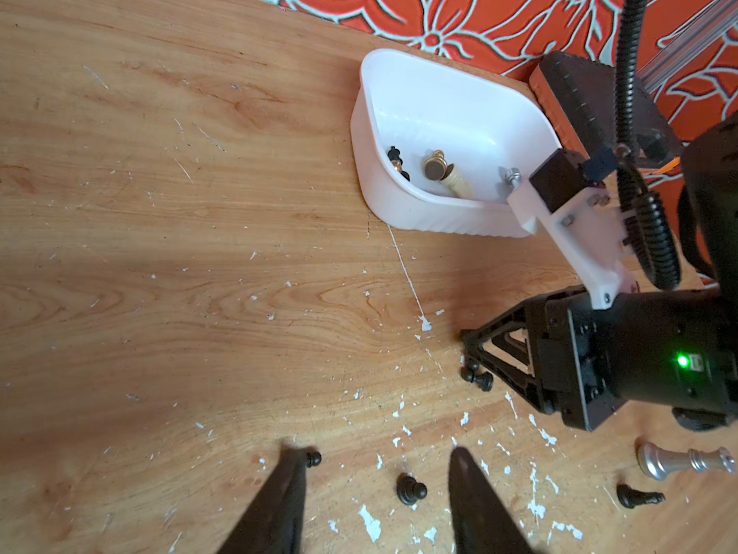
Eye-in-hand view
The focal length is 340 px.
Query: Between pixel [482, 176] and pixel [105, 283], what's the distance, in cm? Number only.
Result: 37.3
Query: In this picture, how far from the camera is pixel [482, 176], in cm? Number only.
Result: 40.6
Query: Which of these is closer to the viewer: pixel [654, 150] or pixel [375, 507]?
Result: pixel [375, 507]
